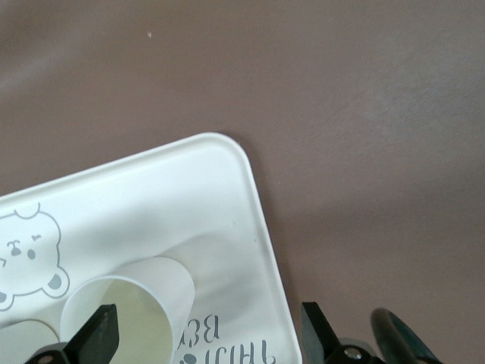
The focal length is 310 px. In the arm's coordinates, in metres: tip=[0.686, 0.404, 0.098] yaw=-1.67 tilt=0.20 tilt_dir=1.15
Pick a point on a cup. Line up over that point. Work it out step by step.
Cup: at (151, 290)
Going straight down, the gripper lands at: (236, 260)
Gap right in the picture ≈ -0.042 m
Gap up in the picture ≈ 0.000 m
Picture right, in the arm's axes = (cos(yaw), sin(yaw)) = (cos(-1.67), sin(-1.67)) = (-0.099, -0.995)
Picture up, in the arm's axes = (-sin(yaw), cos(yaw)) = (0.995, -0.099)
Move = gap right × picture right + gap up × picture up = -0.042 × (-0.099, -0.995) + 0.000 × (0.995, -0.099) = (0.004, 0.042) m
Target = tip + move = (0.686, 0.404) + (0.004, 0.042) = (0.690, 0.446) m
Distance to move = √(0.004² + 0.042²) = 0.042 m
Lined up already (within 0.02 m)? 0.042 ≥ 0.02, so no
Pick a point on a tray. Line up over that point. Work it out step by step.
Tray: at (178, 200)
Going straight down, the gripper lands at: (236, 260)
Gap right in the picture ≈ -0.049 m
Gap up in the picture ≈ 0.049 m
Picture right, in the arm's axes = (cos(yaw), sin(yaw)) = (cos(-1.67), sin(-1.67)) = (-0.099, -0.995)
Picture up, in the arm's axes = (-sin(yaw), cos(yaw)) = (0.995, -0.099)
Move = gap right × picture right + gap up × picture up = -0.049 × (-0.099, -0.995) + 0.049 × (0.995, -0.099) = (0.054, 0.044) m
Target = tip + move = (0.686, 0.404) + (0.054, 0.044) = (0.740, 0.448) m
Distance to move = √(0.054² + 0.044²) = 0.070 m
Lined up already (within 0.02 m)? 0.070 ≥ 0.02, so no
